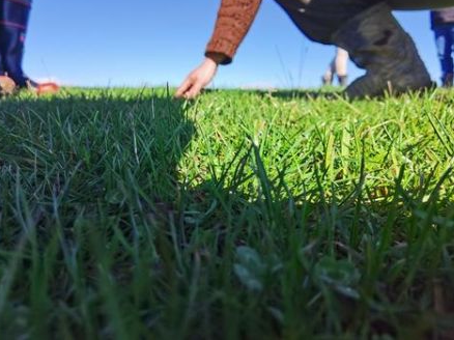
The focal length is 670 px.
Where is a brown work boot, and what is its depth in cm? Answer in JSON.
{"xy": [381, 54], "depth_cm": 183.3}
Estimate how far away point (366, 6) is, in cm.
190.0
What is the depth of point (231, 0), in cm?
184.2
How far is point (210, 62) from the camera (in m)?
1.834
